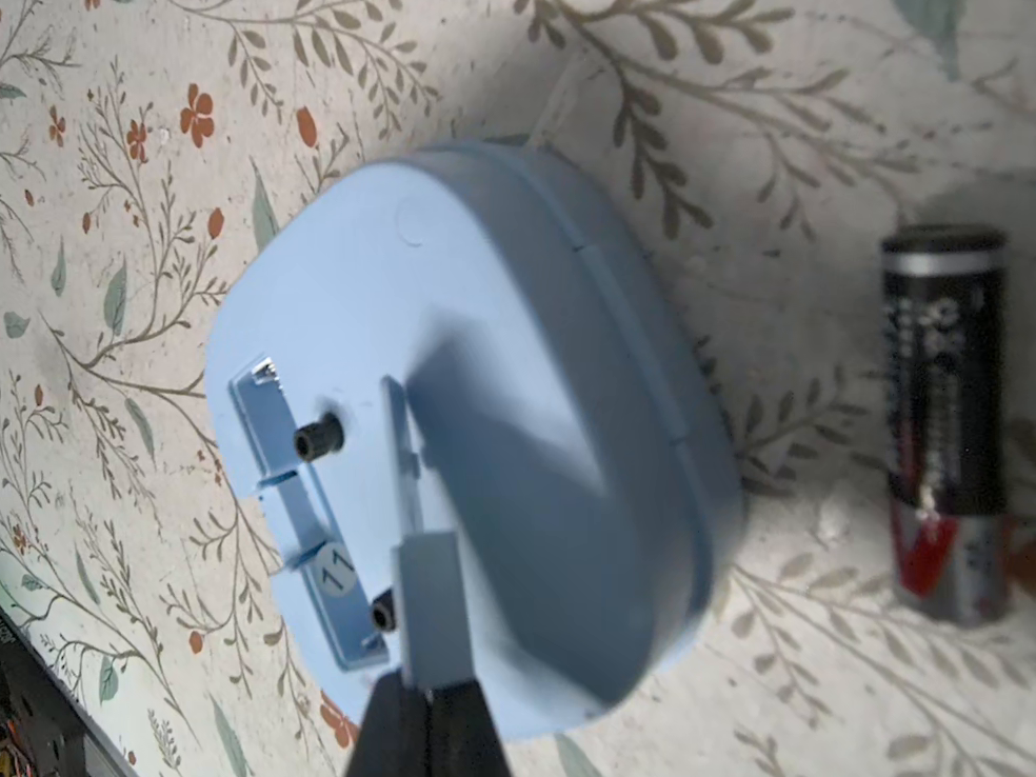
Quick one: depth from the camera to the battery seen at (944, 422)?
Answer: Approximately 8.9cm.
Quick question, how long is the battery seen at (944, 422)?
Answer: Approximately 4.8cm.
